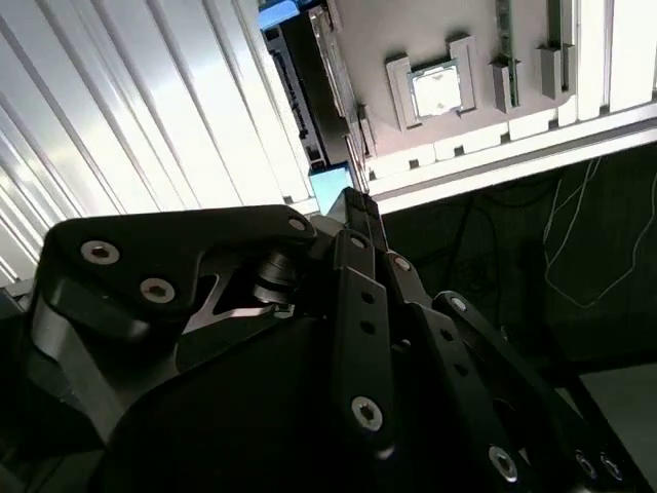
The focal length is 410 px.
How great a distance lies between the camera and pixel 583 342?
1.594 m

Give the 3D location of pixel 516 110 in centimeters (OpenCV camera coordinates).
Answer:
(15.4, -10.9, 32.7)

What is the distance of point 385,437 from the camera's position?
2.49 inches

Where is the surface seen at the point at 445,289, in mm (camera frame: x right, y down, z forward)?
(421, 159, 1450)

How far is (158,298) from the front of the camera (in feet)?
0.233

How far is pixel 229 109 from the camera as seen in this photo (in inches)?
13.36

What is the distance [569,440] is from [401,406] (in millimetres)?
38

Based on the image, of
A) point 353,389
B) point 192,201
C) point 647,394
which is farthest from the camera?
point 647,394

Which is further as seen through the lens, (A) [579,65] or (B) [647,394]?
(B) [647,394]

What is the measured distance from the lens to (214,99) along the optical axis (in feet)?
1.101

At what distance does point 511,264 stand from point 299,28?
1.403 metres

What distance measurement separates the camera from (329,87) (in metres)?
0.181

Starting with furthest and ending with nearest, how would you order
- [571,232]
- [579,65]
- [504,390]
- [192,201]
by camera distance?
1. [571,232]
2. [192,201]
3. [579,65]
4. [504,390]

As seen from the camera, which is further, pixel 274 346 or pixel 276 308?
pixel 276 308

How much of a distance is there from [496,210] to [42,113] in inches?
48.58

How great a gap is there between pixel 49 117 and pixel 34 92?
2.1 cm

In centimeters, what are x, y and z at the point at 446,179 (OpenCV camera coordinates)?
(10.8, -5.9, 36.8)

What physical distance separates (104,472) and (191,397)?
0.048ft

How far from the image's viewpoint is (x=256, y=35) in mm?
309

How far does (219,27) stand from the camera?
12.12 inches

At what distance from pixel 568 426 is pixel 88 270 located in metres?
0.102

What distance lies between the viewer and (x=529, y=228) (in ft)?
4.370
